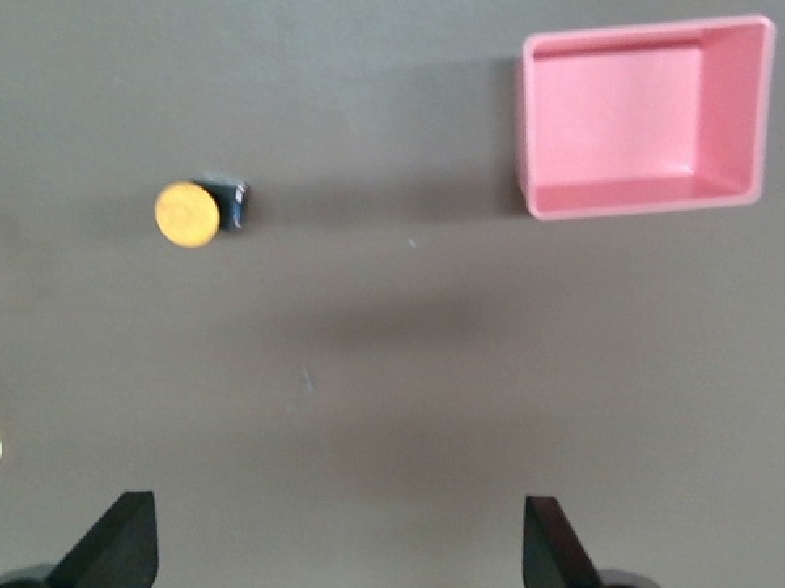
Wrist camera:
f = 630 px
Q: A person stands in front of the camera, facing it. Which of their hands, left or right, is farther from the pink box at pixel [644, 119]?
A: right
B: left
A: A: right
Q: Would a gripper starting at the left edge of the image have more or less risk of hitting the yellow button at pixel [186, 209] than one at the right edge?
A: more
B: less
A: A: more
